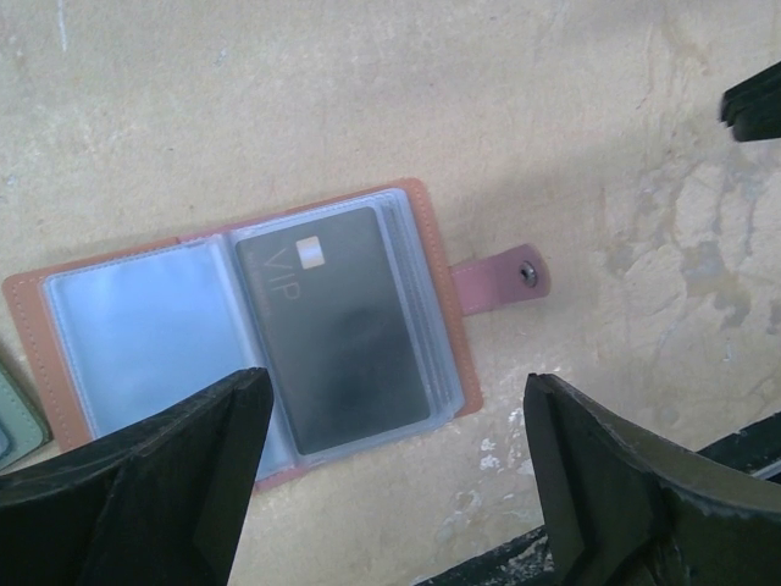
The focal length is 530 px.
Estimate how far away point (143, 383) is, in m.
0.186
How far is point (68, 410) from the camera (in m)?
0.197
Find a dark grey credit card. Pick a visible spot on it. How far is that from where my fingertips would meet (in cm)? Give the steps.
Where the fingertips would meet: at (395, 384), depth ≈ 14.8 cm
Dark grey credit card: at (317, 269), depth ≈ 19.7 cm
Forward = object depth − fingertip depth = 19.7 − 14.8 = 4.9 cm
Right of the fingertips ≈ -3.2 cm
Down from the fingertips ≈ -3.5 cm
Distance = √(forward² + right² + down²) = √(4.9² + (-3.2)² + (-3.5)²) = 6.8 cm
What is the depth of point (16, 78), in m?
0.193
